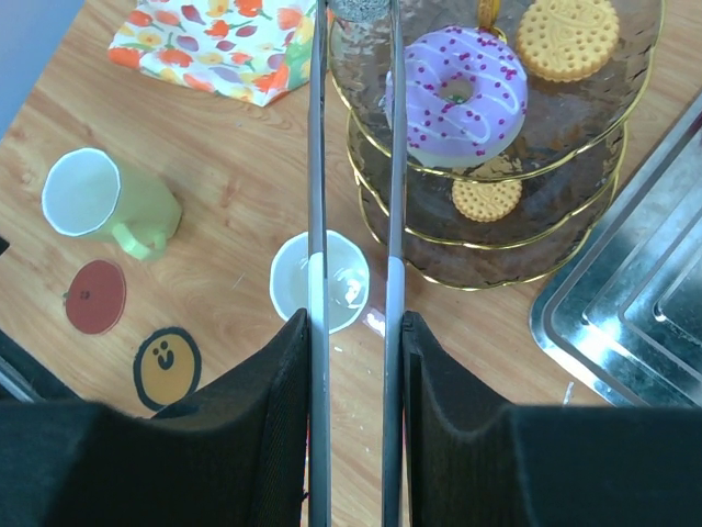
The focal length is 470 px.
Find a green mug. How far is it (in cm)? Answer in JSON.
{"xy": [92, 189], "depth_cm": 47.1}
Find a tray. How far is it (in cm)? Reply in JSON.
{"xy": [693, 313], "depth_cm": 41.3}
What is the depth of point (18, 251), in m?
0.572
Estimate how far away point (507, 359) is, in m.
0.442
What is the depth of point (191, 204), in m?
0.530
